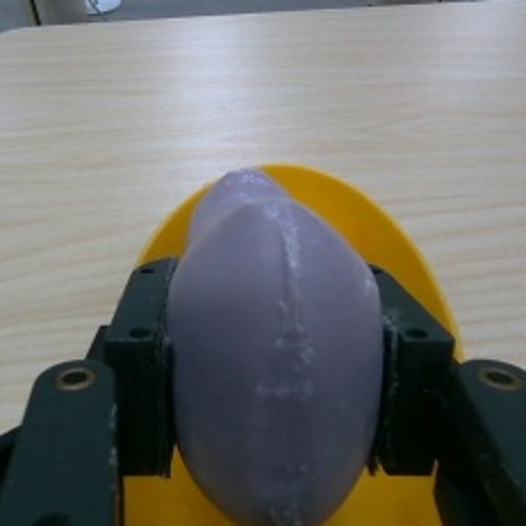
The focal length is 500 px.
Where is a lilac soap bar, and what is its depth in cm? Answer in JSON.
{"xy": [274, 299], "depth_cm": 6.6}
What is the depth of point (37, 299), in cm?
19.0
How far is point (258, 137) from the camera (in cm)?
26.4
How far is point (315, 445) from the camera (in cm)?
6.8
